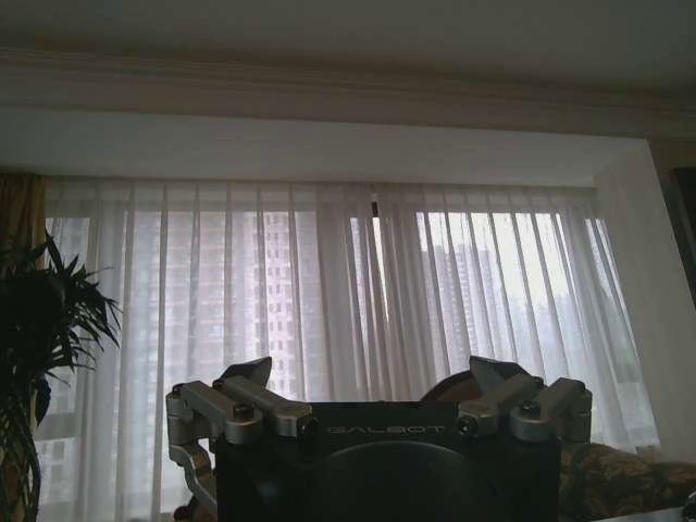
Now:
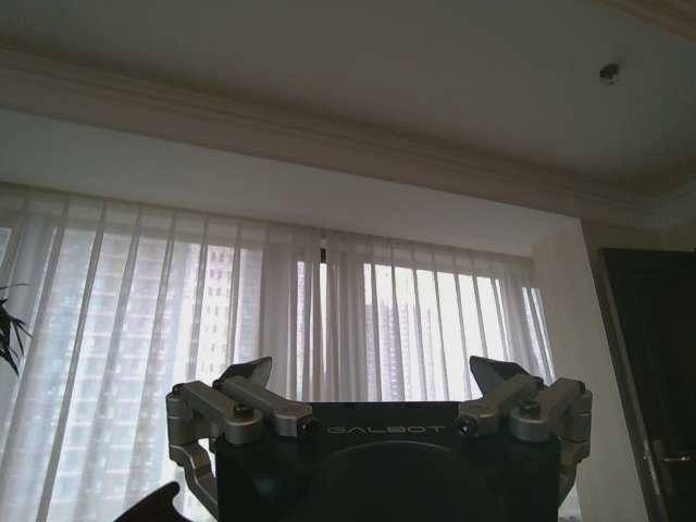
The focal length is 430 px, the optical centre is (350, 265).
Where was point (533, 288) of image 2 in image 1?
[598, 219]
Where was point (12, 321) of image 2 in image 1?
[106, 301]
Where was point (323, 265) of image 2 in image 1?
[376, 219]
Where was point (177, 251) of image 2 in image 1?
[236, 221]
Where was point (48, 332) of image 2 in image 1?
[133, 306]
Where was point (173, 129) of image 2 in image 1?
[216, 104]
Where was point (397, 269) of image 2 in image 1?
[451, 214]
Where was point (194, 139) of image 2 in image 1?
[237, 111]
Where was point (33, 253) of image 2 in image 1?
[110, 237]
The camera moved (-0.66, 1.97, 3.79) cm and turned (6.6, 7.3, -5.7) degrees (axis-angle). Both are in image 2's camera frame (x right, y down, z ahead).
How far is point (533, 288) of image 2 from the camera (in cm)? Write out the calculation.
Match in image 1: (598, 219)
Lens distortion: small
Without the rotation = (598, 219) rotated by (-6.6, -7.3, 5.7) degrees = (530, 291)
Parallax in x = 530 − 533 = -3 px, too small to triangulate
Depth by eye ≈ 344.0 cm
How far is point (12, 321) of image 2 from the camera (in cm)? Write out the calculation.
Match in image 1: (106, 301)
Lens distortion: small
Without the rotation = (106, 301) rotated by (-6.6, -7.3, 5.7) degrees = (18, 327)
Parallax in x = 18 − 12 = 6 px, too small to triangulate
Depth by eye ≈ 165.6 cm
